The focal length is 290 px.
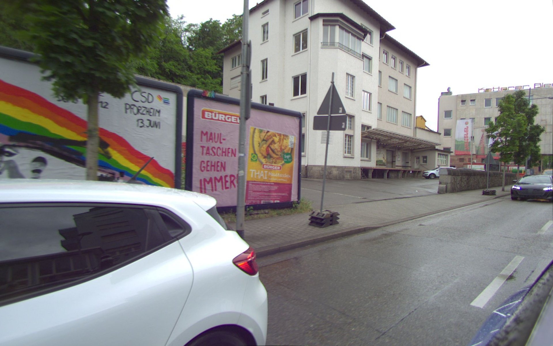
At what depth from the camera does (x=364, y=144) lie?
33.6m

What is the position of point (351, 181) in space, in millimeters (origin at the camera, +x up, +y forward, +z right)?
(-935, 22895, 6332)

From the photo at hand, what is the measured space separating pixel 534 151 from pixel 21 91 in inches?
1345

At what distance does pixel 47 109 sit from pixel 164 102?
2049 mm

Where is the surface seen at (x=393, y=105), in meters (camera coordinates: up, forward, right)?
(8.64, 40.39, 17.02)

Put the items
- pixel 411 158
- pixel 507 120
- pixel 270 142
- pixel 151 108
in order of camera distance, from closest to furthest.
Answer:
pixel 151 108, pixel 270 142, pixel 507 120, pixel 411 158

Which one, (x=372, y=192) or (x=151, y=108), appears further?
(x=372, y=192)

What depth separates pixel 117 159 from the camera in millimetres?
5651

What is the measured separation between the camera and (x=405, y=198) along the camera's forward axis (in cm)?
1424

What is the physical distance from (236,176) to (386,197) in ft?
30.1

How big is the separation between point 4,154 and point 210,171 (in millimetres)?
3694

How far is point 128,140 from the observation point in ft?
19.0

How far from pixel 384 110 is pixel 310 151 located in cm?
1809

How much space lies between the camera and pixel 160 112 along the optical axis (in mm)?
6198

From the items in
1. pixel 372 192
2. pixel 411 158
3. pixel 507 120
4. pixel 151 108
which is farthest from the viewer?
pixel 411 158

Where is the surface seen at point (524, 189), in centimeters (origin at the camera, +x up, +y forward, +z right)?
(-106, 1557, 1373)

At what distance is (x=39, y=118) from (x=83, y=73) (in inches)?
83.7

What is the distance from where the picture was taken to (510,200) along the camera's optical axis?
15.2m

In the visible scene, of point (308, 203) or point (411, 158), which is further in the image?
point (411, 158)

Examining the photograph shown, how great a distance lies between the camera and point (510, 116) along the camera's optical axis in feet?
70.0

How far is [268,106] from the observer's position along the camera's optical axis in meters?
8.06

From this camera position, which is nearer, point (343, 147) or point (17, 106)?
point (17, 106)

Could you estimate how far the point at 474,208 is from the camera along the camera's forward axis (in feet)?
38.4
